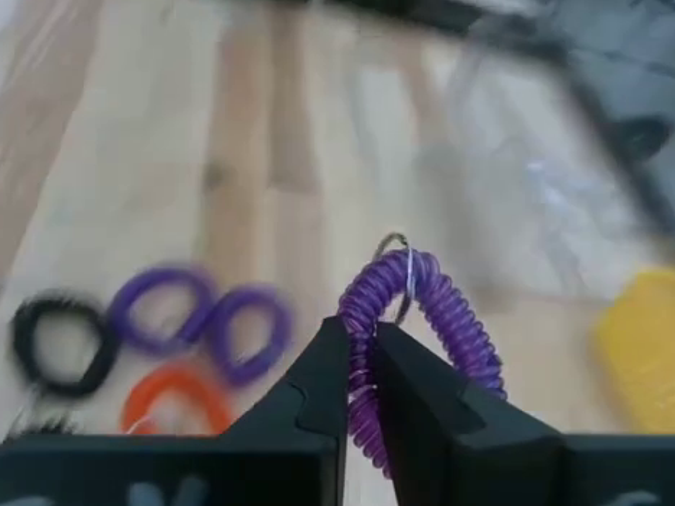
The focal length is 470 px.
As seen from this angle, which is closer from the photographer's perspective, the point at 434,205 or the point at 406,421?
the point at 406,421

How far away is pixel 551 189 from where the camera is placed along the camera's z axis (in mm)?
418

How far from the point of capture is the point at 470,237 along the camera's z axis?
34.6 cm

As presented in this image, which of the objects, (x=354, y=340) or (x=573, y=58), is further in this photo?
(x=573, y=58)

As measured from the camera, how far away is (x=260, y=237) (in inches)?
11.21

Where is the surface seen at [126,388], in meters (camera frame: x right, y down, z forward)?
(-0.096, 0.062, 0.208)

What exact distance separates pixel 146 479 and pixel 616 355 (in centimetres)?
33.3

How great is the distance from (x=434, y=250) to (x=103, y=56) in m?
0.278

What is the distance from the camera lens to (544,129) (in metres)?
0.478

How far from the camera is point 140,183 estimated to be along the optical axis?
0.916ft

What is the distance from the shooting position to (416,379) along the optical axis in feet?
0.250

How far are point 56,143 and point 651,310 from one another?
1.200 ft

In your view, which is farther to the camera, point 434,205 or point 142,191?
point 434,205

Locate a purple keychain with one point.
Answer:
(406,320)

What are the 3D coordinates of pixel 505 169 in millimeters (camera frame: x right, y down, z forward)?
(145, -73, 414)

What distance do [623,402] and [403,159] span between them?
225 mm

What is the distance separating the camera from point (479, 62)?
0.524 m

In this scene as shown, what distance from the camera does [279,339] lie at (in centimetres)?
24.6
